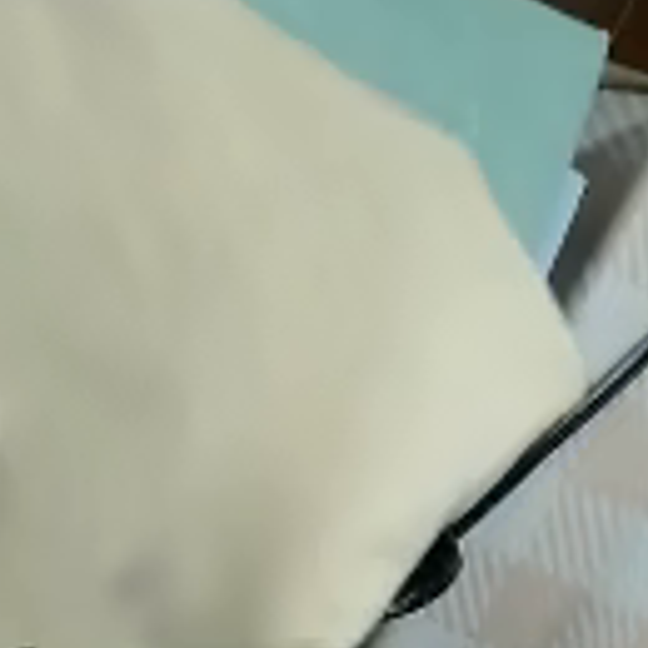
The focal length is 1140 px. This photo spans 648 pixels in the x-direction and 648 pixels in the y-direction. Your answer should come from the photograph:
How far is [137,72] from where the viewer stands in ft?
1.077

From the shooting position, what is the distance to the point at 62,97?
32.5 cm

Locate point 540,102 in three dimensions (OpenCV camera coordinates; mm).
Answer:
(72, -74, 414)

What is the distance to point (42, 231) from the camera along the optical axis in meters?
0.317

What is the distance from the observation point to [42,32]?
12.73 inches

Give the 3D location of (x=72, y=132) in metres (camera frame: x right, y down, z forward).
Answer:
(-0.071, -0.054, 0.324)

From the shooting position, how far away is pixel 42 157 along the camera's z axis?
32.2 cm

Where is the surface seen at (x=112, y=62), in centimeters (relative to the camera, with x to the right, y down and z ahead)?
(-6.0, -7.4, 32.8)

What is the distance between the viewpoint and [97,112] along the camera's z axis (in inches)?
12.86

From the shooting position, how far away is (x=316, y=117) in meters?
0.338

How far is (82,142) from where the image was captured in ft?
1.065

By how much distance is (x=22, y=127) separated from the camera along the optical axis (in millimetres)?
322
